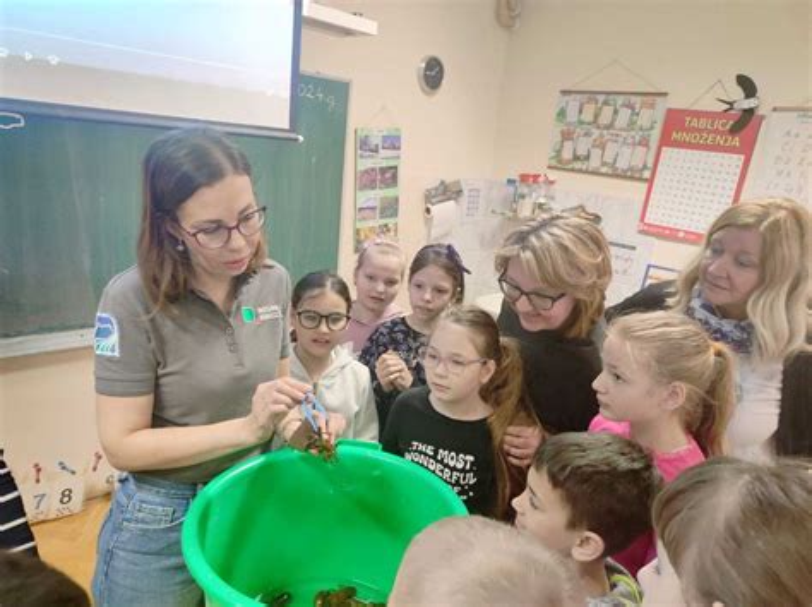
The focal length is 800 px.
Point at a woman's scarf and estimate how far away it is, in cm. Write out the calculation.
Pixel: (720, 324)
Endpoints: (689, 302), (751, 347)
Size in pixels = √((751 − 689)² + (347 − 302)²) = 77 px
Physical size ≈ 17.4 cm
Distance from the camera = focal length × physical size ÷ size in pixels = 800 × 17.4 ÷ 77 = 180.8 cm
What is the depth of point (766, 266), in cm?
176.8
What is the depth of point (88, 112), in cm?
202.6
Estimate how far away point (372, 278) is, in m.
2.184
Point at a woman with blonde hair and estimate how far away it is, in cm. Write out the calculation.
Pixel: (554, 321)
Endpoints: (526, 465), (557, 213)
Size in pixels = √((557 − 526)² + (465 − 213)²) = 254 px
Physical size ≈ 52.8 cm
Distance from the camera = focal length × physical size ÷ size in pixels = 800 × 52.8 ÷ 254 = 166.3 cm
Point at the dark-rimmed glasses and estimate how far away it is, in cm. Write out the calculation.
Pixel: (225, 232)
Endpoints: (192, 237), (264, 218)
Size in pixels = √((264 − 192)² + (237 − 218)²) = 74 px
Physical size ≈ 12.6 cm
Distance from the camera = focal length × physical size ÷ size in pixels = 800 × 12.6 ÷ 74 = 136.2 cm
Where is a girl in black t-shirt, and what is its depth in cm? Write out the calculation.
Pixel: (463, 410)
Endpoints: (465, 307), (468, 508)
Size in pixels = √((468 − 465)² + (508 − 307)²) = 201 px
Physical size ≈ 41.7 cm
Distance from the camera = focal length × physical size ÷ size in pixels = 800 × 41.7 ÷ 201 = 166.0 cm
